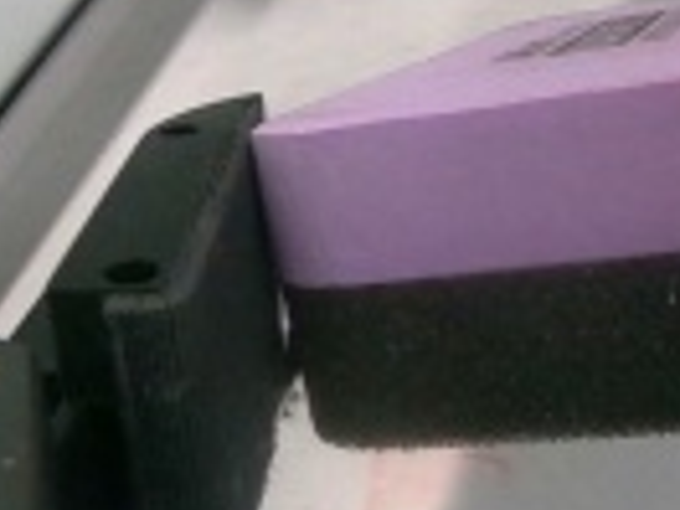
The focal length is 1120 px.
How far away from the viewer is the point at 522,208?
0.093 meters

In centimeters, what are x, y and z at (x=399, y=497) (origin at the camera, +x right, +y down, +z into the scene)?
(1.1, 4.3, 19.7)

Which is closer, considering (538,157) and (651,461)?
(538,157)

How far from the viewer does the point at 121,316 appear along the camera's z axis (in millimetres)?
79

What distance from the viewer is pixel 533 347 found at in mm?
96

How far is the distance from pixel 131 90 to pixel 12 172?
3.0 cm

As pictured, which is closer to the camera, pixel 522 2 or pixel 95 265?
pixel 95 265

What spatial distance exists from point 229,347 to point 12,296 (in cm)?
13.3

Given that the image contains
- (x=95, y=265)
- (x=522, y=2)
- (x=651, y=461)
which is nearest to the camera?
(x=95, y=265)

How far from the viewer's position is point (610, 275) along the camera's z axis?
0.092m

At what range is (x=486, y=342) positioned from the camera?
0.097m

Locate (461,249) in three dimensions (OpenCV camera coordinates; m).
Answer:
(0.011, 0.000, 0.095)

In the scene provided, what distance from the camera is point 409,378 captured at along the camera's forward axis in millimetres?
100

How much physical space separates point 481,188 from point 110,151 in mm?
153

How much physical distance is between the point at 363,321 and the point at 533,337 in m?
0.015

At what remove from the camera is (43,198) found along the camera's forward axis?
8.92 inches

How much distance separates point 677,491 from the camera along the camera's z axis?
0.199 meters

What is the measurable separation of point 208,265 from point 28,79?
13.1 centimetres

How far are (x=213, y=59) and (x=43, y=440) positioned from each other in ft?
0.598

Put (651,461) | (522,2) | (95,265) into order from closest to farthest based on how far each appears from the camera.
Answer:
(95,265)
(651,461)
(522,2)

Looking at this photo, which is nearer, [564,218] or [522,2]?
[564,218]

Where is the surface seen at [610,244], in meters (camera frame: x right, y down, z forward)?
(0.023, -0.001, 0.092)

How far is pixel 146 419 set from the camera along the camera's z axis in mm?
82
